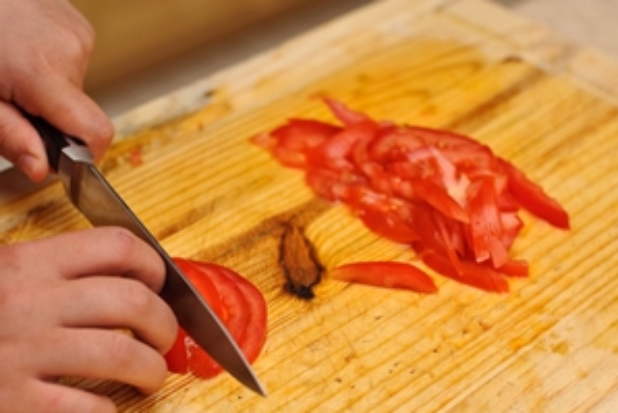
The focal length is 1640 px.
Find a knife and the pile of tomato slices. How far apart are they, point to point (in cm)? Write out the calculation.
Knife: at (123, 216), depth ≈ 69.4 cm
Pile of tomato slices: at (419, 194), depth ≈ 76.2 cm
Gap in the image plane ≈ 12.9 cm
Depth gap = 76.2 − 69.4 = 6.8 cm
Total distance = √(gap in the image plane² + depth gap²) = √(12.9² + 6.8²) = 14.6 cm
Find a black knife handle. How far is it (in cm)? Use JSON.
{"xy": [50, 140], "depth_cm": 72.8}
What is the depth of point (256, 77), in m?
0.846
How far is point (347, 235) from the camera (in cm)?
76.4
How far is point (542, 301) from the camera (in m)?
0.731
